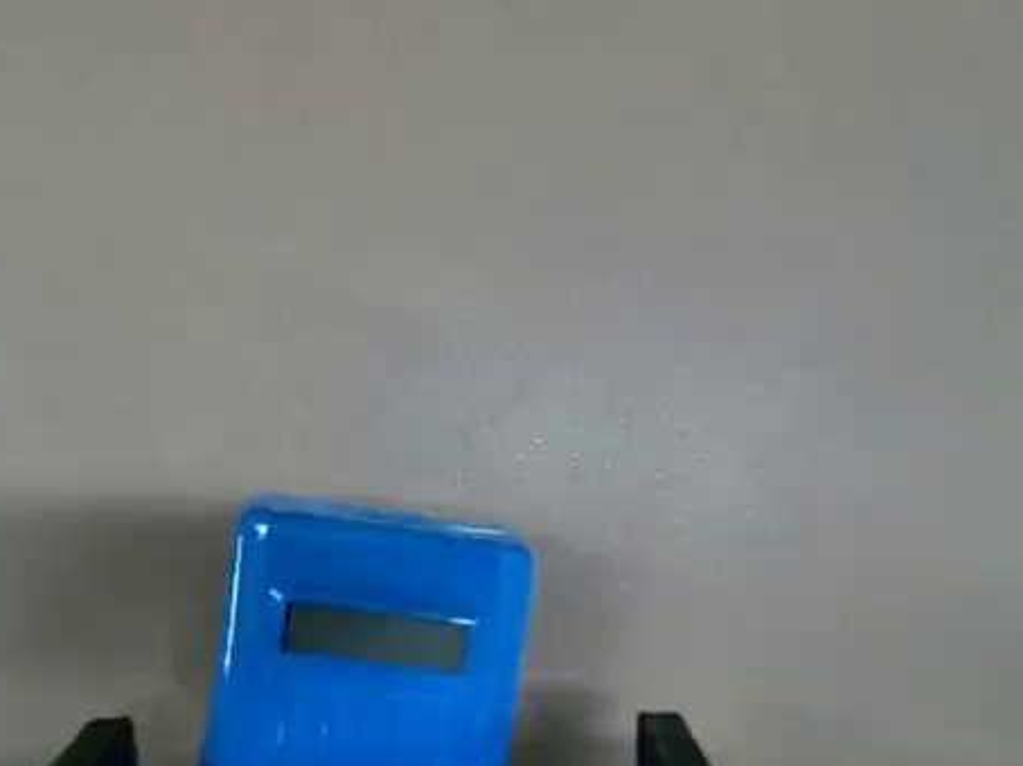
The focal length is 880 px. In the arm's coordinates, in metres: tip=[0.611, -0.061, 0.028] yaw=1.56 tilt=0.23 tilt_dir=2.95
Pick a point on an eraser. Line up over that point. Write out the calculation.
Eraser: at (359, 719)
Spot straight below the gripper: (394, 724)
Error right in the picture ~ -0.005 m
Error up in the picture ~ 0.003 m
Picture right, in the arm's axes = (cos(yaw), sin(yaw)) = (cos(1.56), sin(1.56)) = (0.011, 1.000)
Picture up, in the arm's axes = (-sin(yaw), cos(yaw)) = (-1.000, 0.011)
Move = error right * picture right + error up * picture up = -0.005 * (0.011, 1.000) + 0.003 * (-1.000, 0.011) = (-0.003, -0.005) m
New position = tip + move = (0.611, -0.061) + (-0.003, -0.005) = (0.608, -0.066) m
Length of the move = sqrt((-0.003)**2 + (-0.005)**2) = 0.006 m
Lined up before moving (within 0.02 m)? 0.006 < 0.02, so yes
